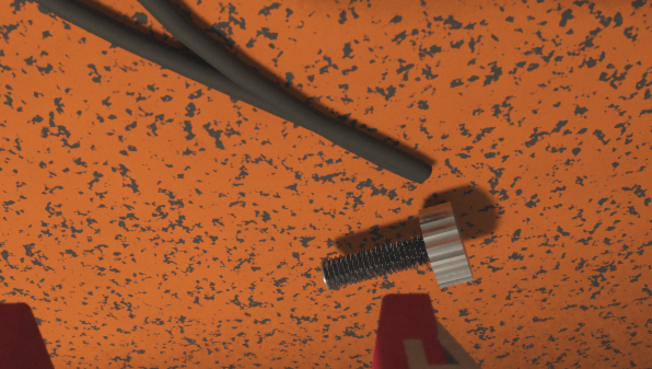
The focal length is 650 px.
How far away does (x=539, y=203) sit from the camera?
0.797 ft

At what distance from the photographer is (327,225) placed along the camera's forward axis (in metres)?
0.25

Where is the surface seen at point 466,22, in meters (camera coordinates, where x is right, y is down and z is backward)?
(0.041, -0.047, -0.191)

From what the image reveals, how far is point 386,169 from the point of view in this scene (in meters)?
0.22

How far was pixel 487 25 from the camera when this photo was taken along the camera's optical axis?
0.19 metres

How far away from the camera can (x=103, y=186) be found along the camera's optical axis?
229mm

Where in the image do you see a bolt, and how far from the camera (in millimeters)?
(408, 254), 233 millimeters

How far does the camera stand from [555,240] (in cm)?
25.7

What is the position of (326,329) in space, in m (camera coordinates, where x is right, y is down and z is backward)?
(0.000, 0.064, -0.292)

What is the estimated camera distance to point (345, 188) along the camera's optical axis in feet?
0.77

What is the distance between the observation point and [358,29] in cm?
19.1
